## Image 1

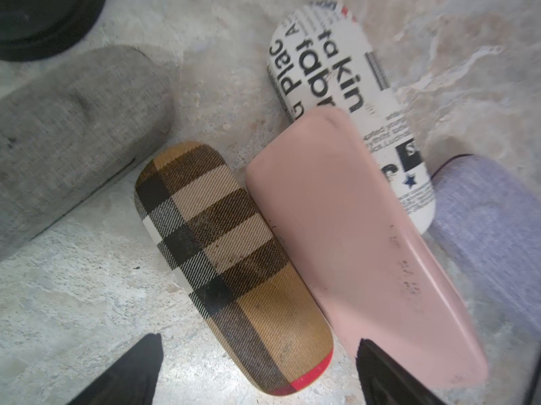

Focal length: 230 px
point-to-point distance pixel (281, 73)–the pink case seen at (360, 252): 11.4 cm.
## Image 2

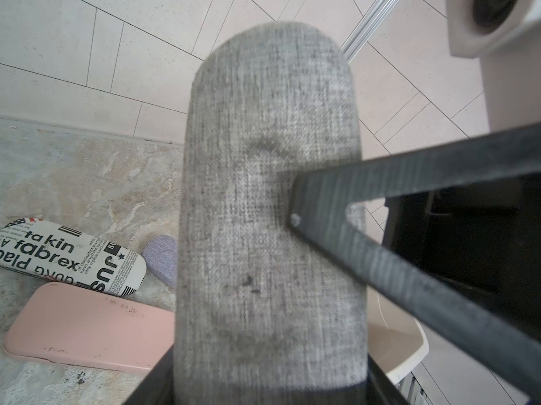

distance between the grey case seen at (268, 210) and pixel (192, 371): 4.8 cm.
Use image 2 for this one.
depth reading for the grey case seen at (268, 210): 6.3 cm.
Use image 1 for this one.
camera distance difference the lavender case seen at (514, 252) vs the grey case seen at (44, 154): 5.1 cm.
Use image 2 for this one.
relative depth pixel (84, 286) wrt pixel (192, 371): 20.2 cm.
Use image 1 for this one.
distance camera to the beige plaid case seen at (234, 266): 12.5 cm.
